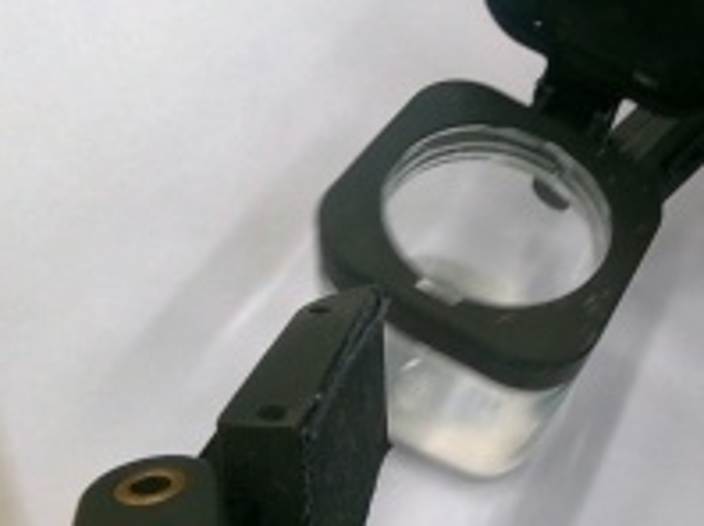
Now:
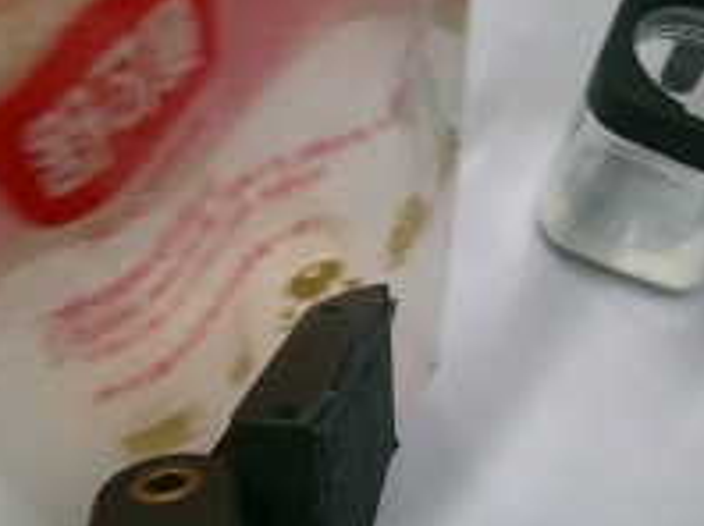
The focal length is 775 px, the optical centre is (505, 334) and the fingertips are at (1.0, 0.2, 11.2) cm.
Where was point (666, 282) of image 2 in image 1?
[480, 467]
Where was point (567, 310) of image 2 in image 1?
[388, 485]
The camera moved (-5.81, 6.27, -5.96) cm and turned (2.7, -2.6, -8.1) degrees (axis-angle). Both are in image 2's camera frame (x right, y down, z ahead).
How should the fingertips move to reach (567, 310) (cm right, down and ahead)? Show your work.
Same point in image 1: (388, 485)
Lens distortion: small
Corrected for the turn = (388, 485) rotated by (-2.7, 2.6, 8.1) degrees = (400, 506)
Shift in y = 506 - 310 = 196 px
Pixels from centre = 506 - 334 = 172 px
Depth = (focal length * move down - pixels from centre * move ahead) / shift = (775 * 6.27 - 172 * (-5.96)) / 196 = (4859.25 - (-1025.12)) / 196 = 5884.37 / 196 = 30.0 cm
Right of the camera = (x - centre x) * depth / focal length = (567 - 505) * 30.0 / 775 = 2.4 cm
Down from the camera = (y - centre y) * depth / focal length = (310 - 334) * 30.0 / 775 = -0.9 cm
From the fingertips = (right, down, depth) - fingertips = (2.4, -0.9, 30.0) - (1.0, 0.2, 11.2) = (1.4, -1.1, 18.8) cm
Between the fingers? no
